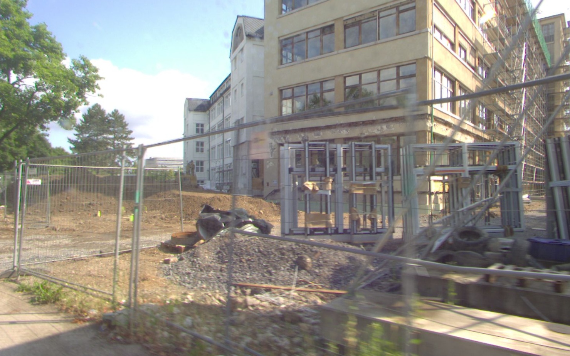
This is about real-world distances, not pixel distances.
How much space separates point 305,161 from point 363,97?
2564 cm

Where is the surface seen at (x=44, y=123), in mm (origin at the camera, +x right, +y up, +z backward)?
(-12852, 2785, -20797)

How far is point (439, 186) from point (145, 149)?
23.2 meters

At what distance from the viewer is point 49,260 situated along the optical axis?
28.8 feet

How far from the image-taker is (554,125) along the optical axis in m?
60.7

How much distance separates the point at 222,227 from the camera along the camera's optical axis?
28.0 ft

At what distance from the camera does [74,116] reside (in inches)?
841

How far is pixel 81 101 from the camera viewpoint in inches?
913

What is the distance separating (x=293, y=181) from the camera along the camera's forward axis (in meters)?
8.99

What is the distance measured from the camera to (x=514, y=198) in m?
8.77

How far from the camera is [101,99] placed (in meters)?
23.7

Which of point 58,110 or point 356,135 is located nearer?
point 58,110

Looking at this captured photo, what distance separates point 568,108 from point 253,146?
5230cm

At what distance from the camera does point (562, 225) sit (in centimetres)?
746

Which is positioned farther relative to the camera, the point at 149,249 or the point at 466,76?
the point at 149,249

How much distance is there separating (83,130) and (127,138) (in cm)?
944

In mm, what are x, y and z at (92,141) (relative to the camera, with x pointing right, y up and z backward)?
(-39334, 7121, -78964)

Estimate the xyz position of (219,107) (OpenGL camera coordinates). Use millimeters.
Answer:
(-12339, 12919, -72456)

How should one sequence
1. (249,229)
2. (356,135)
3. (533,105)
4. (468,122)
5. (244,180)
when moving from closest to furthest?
(249,229) → (356,135) → (468,122) → (244,180) → (533,105)

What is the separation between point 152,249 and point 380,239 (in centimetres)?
549

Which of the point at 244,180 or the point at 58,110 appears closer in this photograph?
the point at 58,110

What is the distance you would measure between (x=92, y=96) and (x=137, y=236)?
1401 cm

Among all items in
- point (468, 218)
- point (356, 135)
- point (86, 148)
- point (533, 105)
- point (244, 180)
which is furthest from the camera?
point (86, 148)
